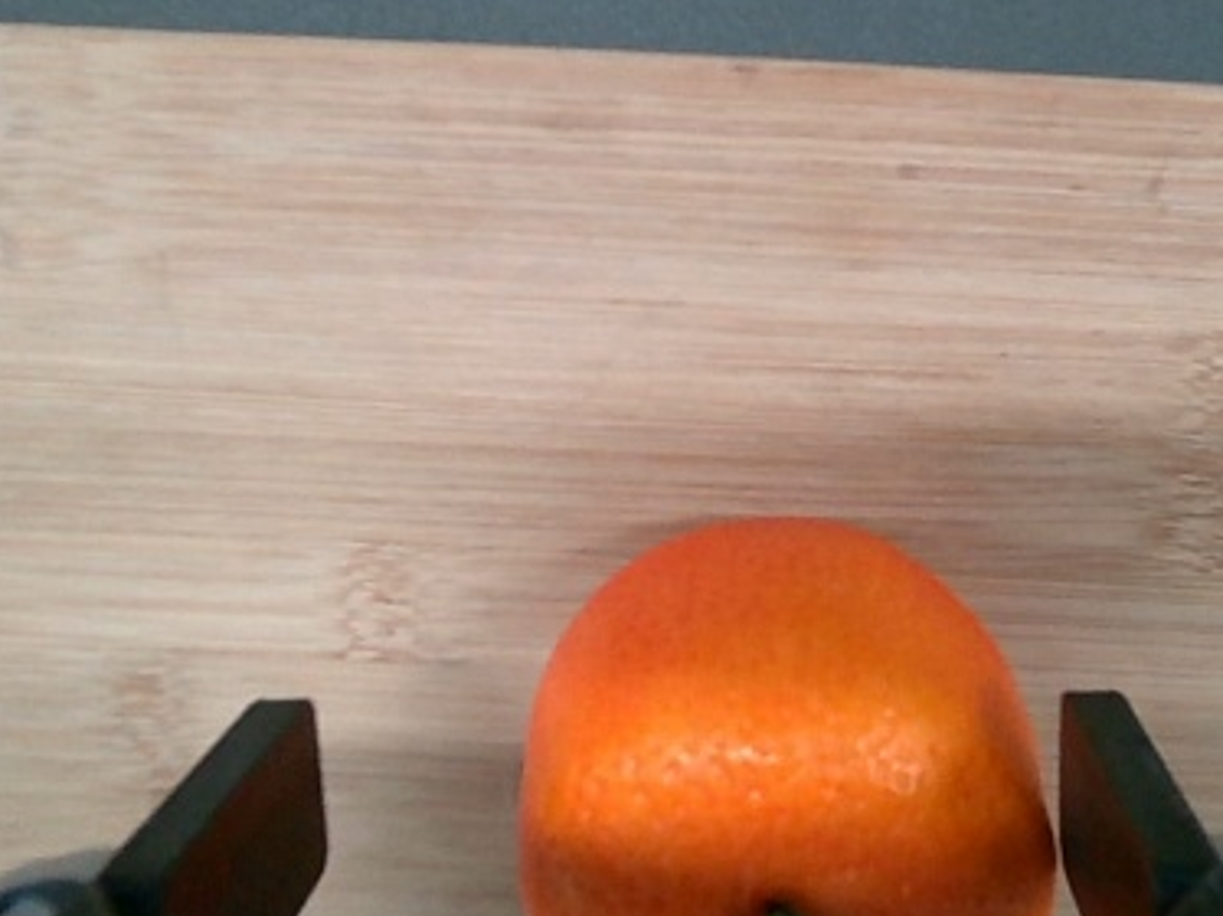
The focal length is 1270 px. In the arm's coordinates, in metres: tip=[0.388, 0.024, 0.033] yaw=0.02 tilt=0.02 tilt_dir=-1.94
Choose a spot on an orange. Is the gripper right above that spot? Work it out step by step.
Orange: pixel (789, 848)
Where the gripper would land: (695, 777)
Gap right in the image ≈ 0.012 m
Gap up in the image ≈ 0.008 m (measured in the arm's xy plane; from this camera angle, the point appears below the landing spot)
Image right, in the arm's axes = (cos(yaw), sin(yaw)) = (cos(0.02), sin(0.02)) = (1.000, 0.020)
Image up, in the arm's axes = (-sin(yaw), cos(yaw)) = (-0.020, 1.000)
Move = gap right · image right + gap up · image up = 0.012 · (1.000, 0.020) + 0.008 · (-0.020, 1.000) = (0.012, 0.008) m
Goal = tip + move = (0.388, 0.024) + (0.012, 0.008) = (0.400, 0.032) m
Length of the move = √(0.012² + 0.008²) = 0.014 m
Lined up (within 0.02 m)? 0.014 < 0.02, so yes
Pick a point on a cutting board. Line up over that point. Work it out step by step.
Cutting board: pixel (181, 374)
Where the gripper would land: (695, 777)
Gap right in the image ≈ -0.076 m
Gap up in the image ≈ 0.050 m
Image right, in the arm's axes = (cos(yaw), sin(yaw)) = (cos(0.02), sin(0.02)) = (1.000, 0.020)
Image up, in the arm's axes = (-sin(yaw), cos(yaw)) = (-0.020, 1.000)
Move = gap right · image right + gap up · image up = -0.076 · (1.000, 0.020) + 0.050 · (-0.020, 1.000) = (-0.077, 0.048) m
Goal = tip + move = (0.388, 0.024) + (-0.077, 0.048) = (0.311, 0.072) m
Length of the move = √((-0.077)² + 0.048²) = 0.091 m
Lined up before the move (within 0.02 m)? 0.091 ≥ 0.02, so no
